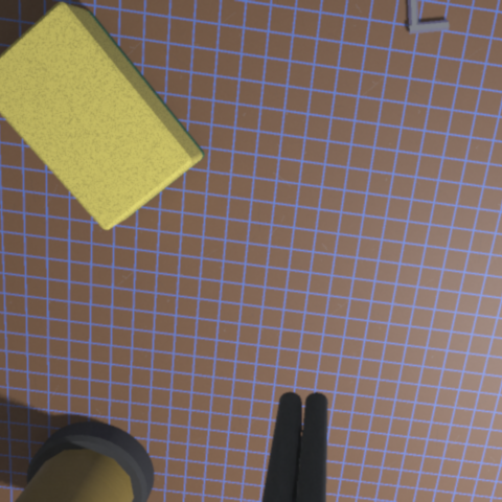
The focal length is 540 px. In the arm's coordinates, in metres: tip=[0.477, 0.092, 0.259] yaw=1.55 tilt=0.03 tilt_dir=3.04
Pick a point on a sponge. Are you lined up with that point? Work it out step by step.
Sponge: at (91, 115)
Spot straight below the gripper: (323, 204)
Gap right in the picture ≈ -0.133 m
Gap up in the picture ≈ 0.056 m
Picture right, in the arm's axes = (cos(yaw), sin(yaw)) = (cos(1.55), sin(1.55)) = (0.021, 1.000)
Picture up, in the arm's axes = (-sin(yaw), cos(yaw)) = (-1.000, 0.021)
Move = gap right · picture right + gap up · picture up = -0.133 · (0.021, 1.000) + 0.056 · (-1.000, 0.021) = (-0.059, -0.132) m
Target = tip + move = (0.477, 0.092) + (-0.059, -0.132) = (0.418, -0.040) m
Length of the move = √((-0.059)² + (-0.132)²) = 0.145 m
Lined up (within 0.02 m)? 0.145 ≥ 0.02, so no
